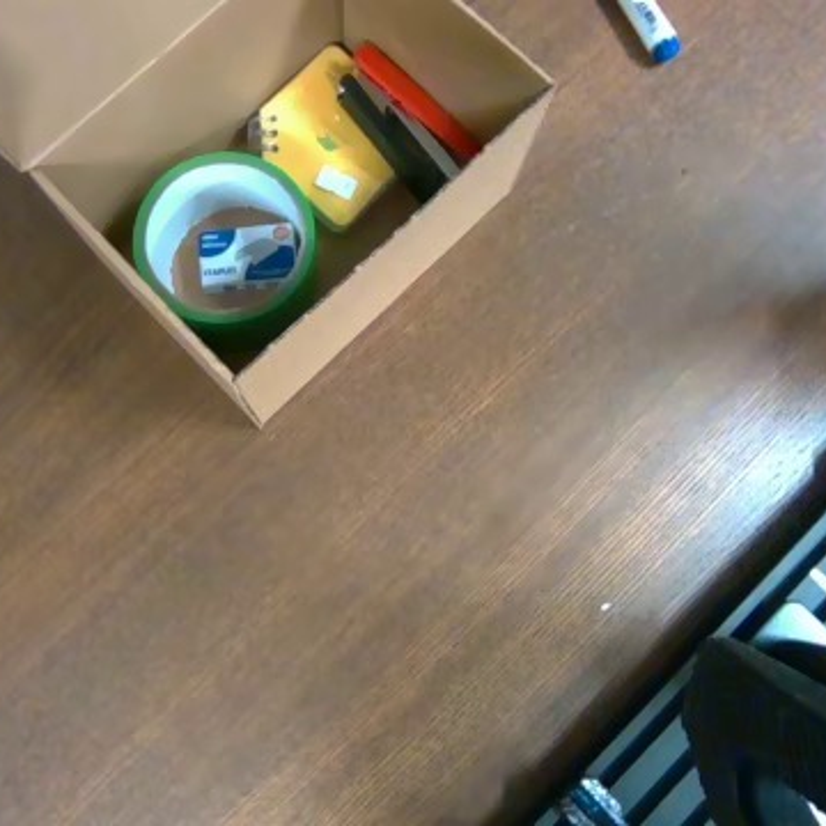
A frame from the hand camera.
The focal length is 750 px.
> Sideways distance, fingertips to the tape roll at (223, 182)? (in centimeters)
With respect to the gripper tips, the lateral displacement of the tape roll at (223, 182) is 5.7 cm to the left.
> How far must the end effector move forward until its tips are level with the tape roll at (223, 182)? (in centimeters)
Projected onto the approach axis, the distance from the fingertips to the tape roll at (223, 182) comes to 32.7 cm.
